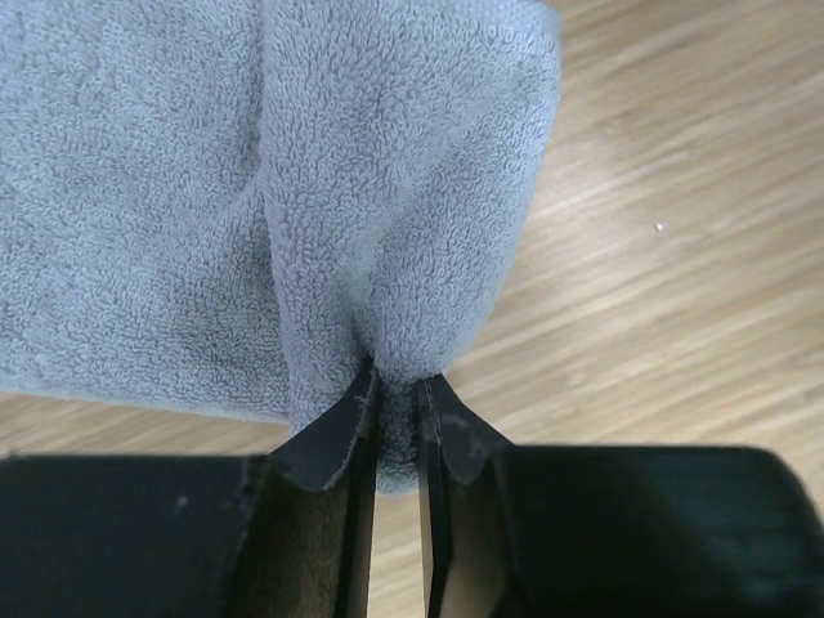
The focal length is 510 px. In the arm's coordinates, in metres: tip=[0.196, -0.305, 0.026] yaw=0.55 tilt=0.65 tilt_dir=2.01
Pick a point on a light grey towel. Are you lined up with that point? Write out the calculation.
Light grey towel: pixel (259, 193)
Where the gripper would land, going straight down: (401, 373)
Error right in the image ≈ -0.038 m
Error up in the image ≈ 0.051 m
Image right, in the arm's axes = (cos(yaw), sin(yaw)) = (cos(0.55), sin(0.55)) = (0.853, 0.523)
Image up, in the arm's axes = (-sin(yaw), cos(yaw)) = (-0.523, 0.853)
Move = error right · image right + error up · image up = -0.038 · (0.853, 0.523) + 0.051 · (-0.523, 0.853) = (-0.059, 0.024) m
New position = tip + move = (0.196, -0.305) + (-0.059, 0.024) = (0.137, -0.281) m
Length of the move = √((-0.059)² + 0.024²) = 0.064 m
Lined up (within 0.02 m)? 0.064 ≥ 0.02, so no
